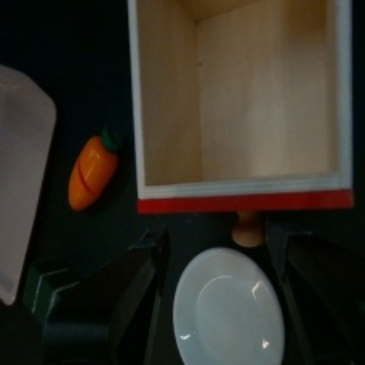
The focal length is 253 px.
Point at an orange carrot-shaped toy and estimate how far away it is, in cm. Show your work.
Location: (95, 170)
Edge pixels: (75, 162), (111, 179)
Apparent size = sqrt((111 - 75)**2 + (179 - 162)**2) = 40 px
True size ~ 3.6 cm
Distance = focal length * true size / apparent size = 253 * 3.6 / 40 = 22.8 cm
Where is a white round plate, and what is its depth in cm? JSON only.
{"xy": [233, 320], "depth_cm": 20.0}
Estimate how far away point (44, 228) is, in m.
0.30
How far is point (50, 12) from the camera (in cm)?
30.1
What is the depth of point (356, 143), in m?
0.17
